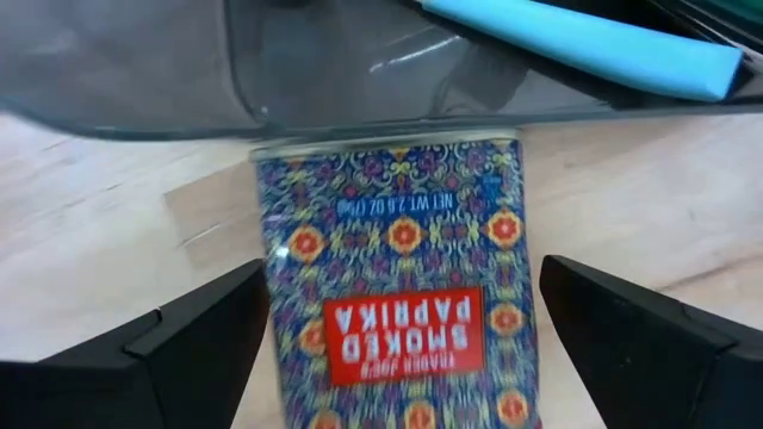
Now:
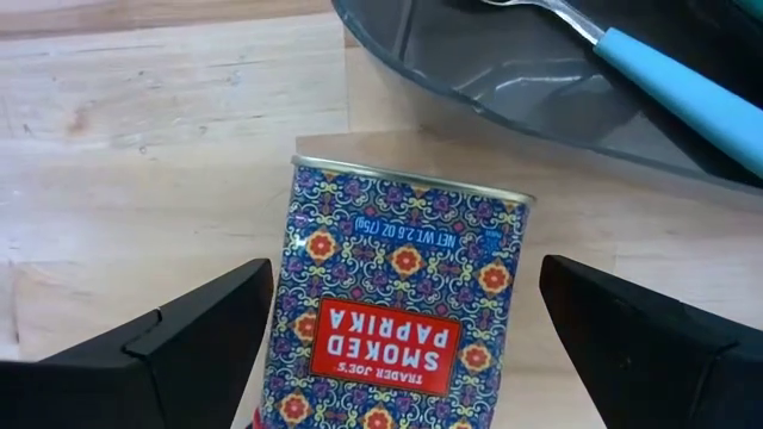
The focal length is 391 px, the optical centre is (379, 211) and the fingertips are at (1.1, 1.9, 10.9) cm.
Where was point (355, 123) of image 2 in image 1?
[215, 162]
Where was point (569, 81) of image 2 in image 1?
[428, 52]
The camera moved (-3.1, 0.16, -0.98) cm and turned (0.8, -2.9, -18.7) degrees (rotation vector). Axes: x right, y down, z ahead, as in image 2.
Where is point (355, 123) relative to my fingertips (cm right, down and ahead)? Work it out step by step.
Same point in image 1: (215, 162)
Lens distortion: small
Corrected for the turn = (215, 162) rotated by (-0.8, 2.9, 18.7) degrees = (261, 123)
Shift in x = 261 − 355 = -94 px
Pixels from centre = 261 − 379 = -118 px
Depth = (focal length × move right − pixels from centre × move ahead) ÷ shift = (391 × (-3.1) − (-118) × (-0.98)) ÷ (-94) = (-1212.1 − 115.64) ÷ (-94) = -1327.74 ÷ (-94) = 14.1 cm
Right of the camera = (x − centre x) × depth ÷ focal length = (355 − 379) × 14.1 ÷ 391 = -0.9 cm
Down from the camera = (y − centre y) × depth ÷ focal length = (123 − 211) × 14.1 ÷ 391 = -3.2 cm
Offset = (right, down, depth) − fingertips = (-0.9, -3.2, 14.1) − (1.1, 1.9, 10.9) = (-2.0, -5.1, 3.2) cm
Between the fingers? no
